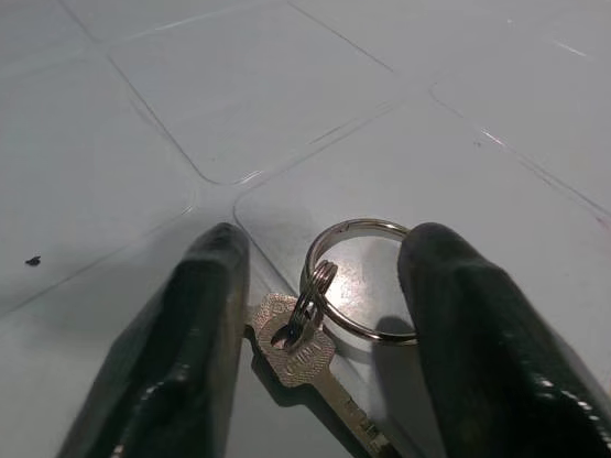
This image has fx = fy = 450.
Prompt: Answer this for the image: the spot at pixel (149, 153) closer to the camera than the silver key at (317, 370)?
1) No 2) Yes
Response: 1

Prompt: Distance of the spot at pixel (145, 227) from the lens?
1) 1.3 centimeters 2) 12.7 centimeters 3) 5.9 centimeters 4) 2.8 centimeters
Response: 2

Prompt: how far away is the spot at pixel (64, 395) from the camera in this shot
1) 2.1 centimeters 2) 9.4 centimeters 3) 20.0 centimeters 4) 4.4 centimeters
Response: 2

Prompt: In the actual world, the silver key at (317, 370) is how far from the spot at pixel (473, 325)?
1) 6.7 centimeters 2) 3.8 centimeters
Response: 2

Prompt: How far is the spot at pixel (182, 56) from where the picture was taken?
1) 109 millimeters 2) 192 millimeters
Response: 2

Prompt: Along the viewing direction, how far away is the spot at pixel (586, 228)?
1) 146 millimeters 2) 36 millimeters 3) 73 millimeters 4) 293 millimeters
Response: 1

